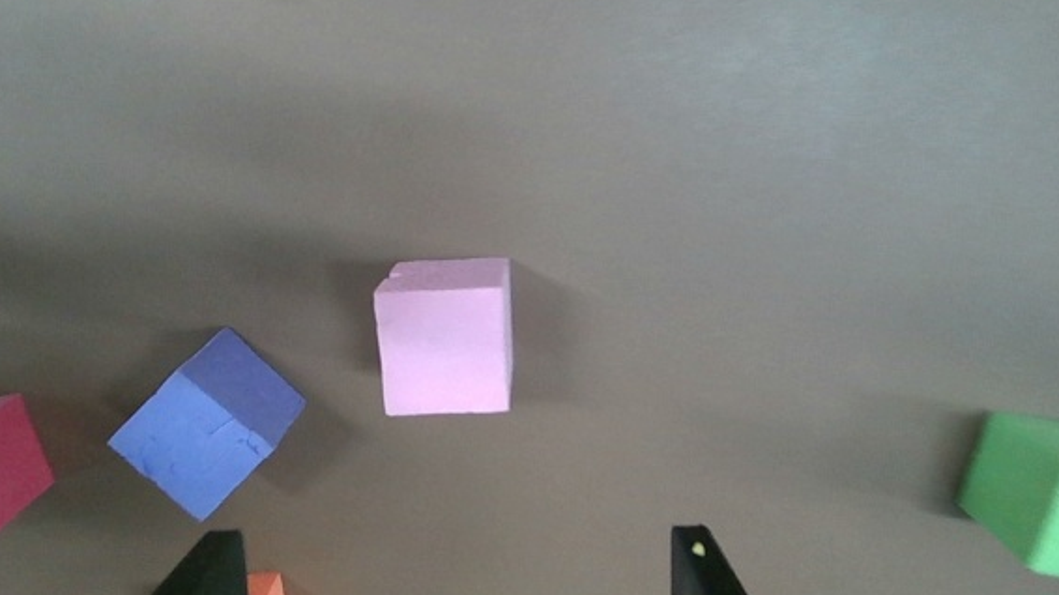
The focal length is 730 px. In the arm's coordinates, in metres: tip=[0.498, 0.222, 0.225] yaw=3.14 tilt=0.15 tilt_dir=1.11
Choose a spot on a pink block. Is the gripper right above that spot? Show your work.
Pink block: at (442, 313)
Where the gripper would land: (505, 310)
Error right in the picture ≈ -0.029 m
Error up in the picture ≈ -0.001 m
Picture right, in the arm's axes = (cos(yaw), sin(yaw)) = (cos(3.14), sin(3.14)) = (-1.000, 0.002)
Picture up, in the arm's axes = (-sin(yaw), cos(yaw)) = (-0.002, -1.000)
Move = error right · picture right + error up · picture up = -0.029 · (-1.000, 0.002) + (-0.001) · (-0.002, -1.000) = (0.029, 0.001) m
Goal = tip + move = (0.498, 0.222) + (0.029, 0.001) = (0.527, 0.223) m
Distance to move = √(0.029² + 0.001²) = 0.029 m
Lined up (within 0.02 m)? 0.029 ≥ 0.02, so no
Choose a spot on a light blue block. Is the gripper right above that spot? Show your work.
Light blue block: at (223, 412)
Where the gripper would land: (505, 310)
Error right in the picture ≈ -0.139 m
Error up in the picture ≈ -0.052 m
Picture right, in the arm's axes = (cos(yaw), sin(yaw)) = (cos(3.14), sin(3.14)) = (-1.000, 0.002)
Picture up, in the arm's axes = (-sin(yaw), cos(yaw)) = (-0.002, -1.000)
Move = error right · picture right + error up · picture up = -0.139 · (-1.000, 0.002) + (-0.052) · (-0.002, -1.000) = (0.139, 0.052) m
Goal = tip + move = (0.498, 0.222) + (0.139, 0.052) = (0.637, 0.274) m
Distance to move = √(0.139² + 0.052²) = 0.148 m
Lined up (within 0.02 m)? 0.148 ≥ 0.02, so no
